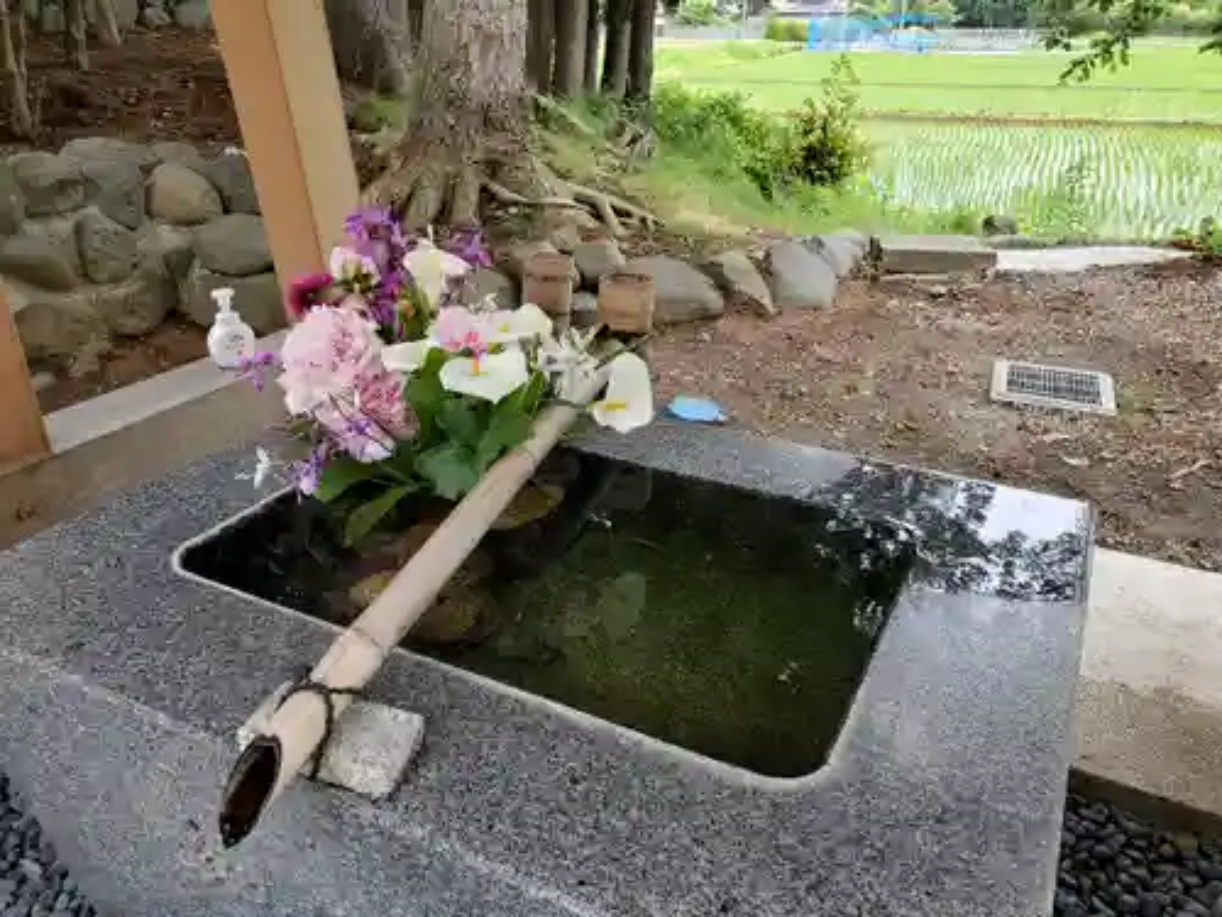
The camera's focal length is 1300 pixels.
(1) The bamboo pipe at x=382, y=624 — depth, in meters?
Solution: 1.484 m
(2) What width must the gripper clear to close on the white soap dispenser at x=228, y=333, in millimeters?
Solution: 83 mm
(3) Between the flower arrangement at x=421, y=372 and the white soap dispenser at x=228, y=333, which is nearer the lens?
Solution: the flower arrangement
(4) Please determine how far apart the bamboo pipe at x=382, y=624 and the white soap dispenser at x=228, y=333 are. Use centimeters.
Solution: 116.5 cm
